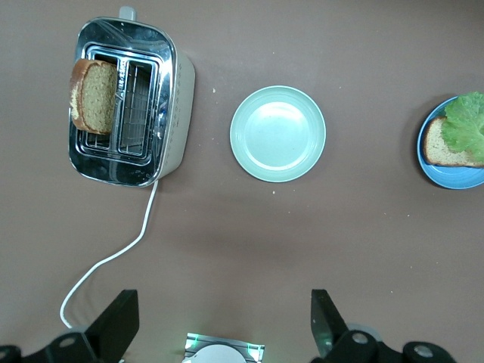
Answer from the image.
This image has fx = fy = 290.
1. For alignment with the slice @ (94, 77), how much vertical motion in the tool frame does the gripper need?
Just 192 mm up.
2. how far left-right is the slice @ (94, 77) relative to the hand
Roughly 202 mm to the left.
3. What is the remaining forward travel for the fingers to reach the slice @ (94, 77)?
265 mm along the approach axis.
